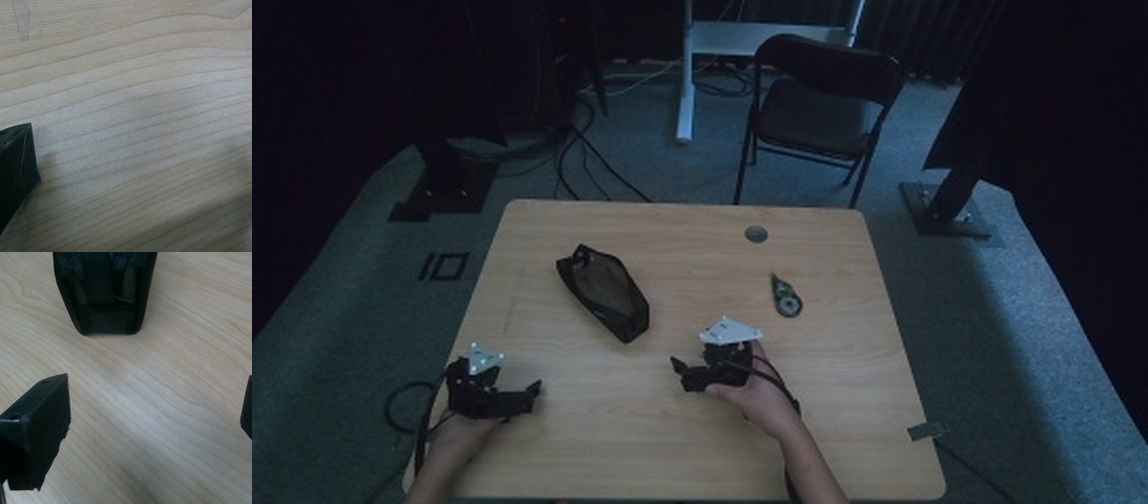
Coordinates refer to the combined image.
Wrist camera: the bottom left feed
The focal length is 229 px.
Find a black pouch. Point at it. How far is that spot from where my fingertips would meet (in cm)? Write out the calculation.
Where the fingertips would meet: pixel (151, 391), depth ≈ 11.2 cm
Black pouch: pixel (104, 289), depth ≈ 16.6 cm
Ahead = object depth - fingertip depth = 16.6 - 11.2 = 5.4 cm
Right of the fingertips ≈ -3.0 cm
Down from the fingertips ≈ -7.1 cm
Distance = √(ahead² + right² + down²) = √(5.4² + (-3.0)² + (-7.1)²) = 9.4 cm
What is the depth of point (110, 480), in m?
0.133
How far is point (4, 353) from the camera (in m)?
0.198
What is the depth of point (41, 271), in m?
0.282
